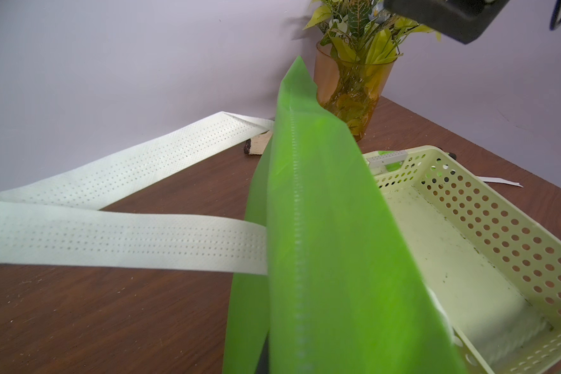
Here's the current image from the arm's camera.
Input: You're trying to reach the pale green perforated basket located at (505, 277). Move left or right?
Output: Right.
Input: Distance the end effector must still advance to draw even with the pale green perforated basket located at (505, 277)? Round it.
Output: 7 inches.
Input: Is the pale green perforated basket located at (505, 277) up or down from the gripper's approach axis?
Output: Down.
